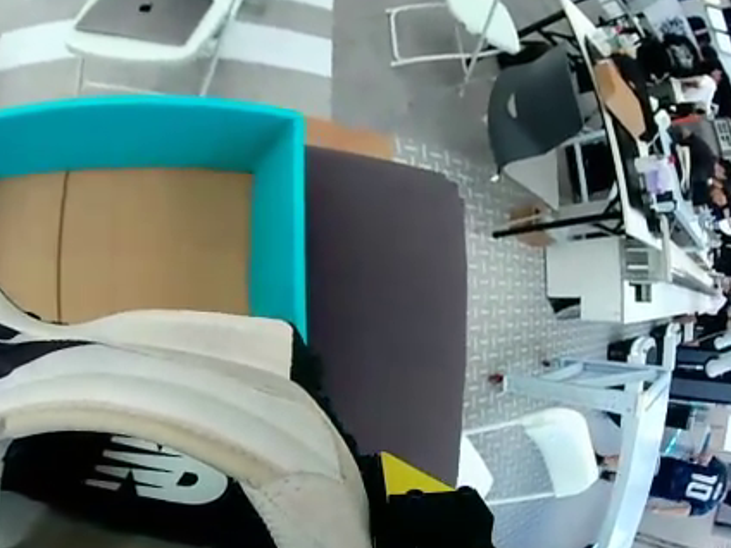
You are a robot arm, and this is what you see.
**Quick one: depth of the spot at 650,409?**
Maybe 106.9 cm.

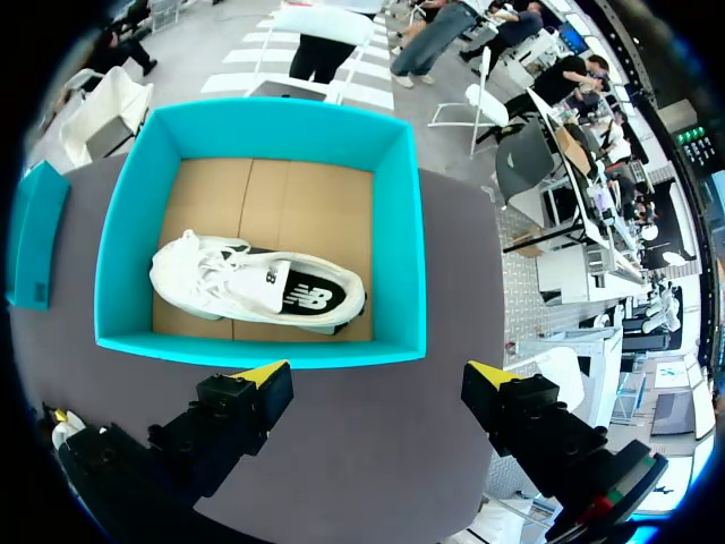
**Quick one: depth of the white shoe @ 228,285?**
Maybe 21.4 cm.

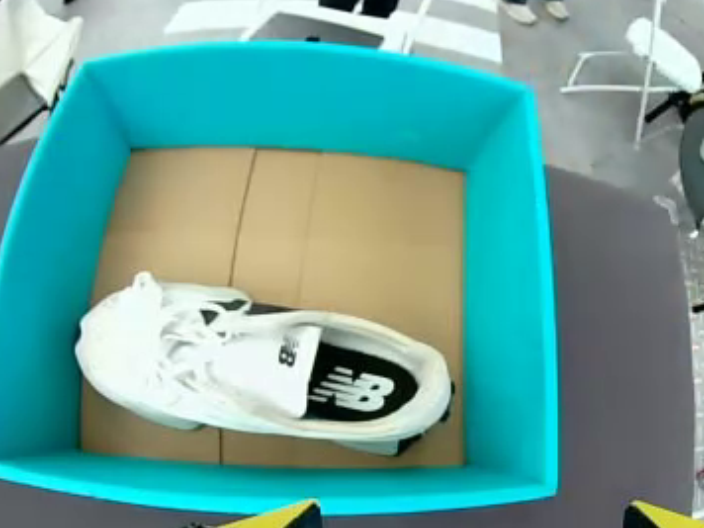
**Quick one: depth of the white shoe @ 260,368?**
Maybe 23.9 cm.

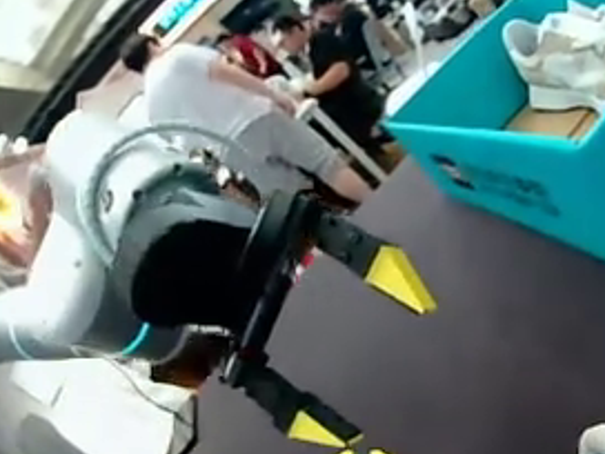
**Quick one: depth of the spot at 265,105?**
Maybe 211.8 cm.

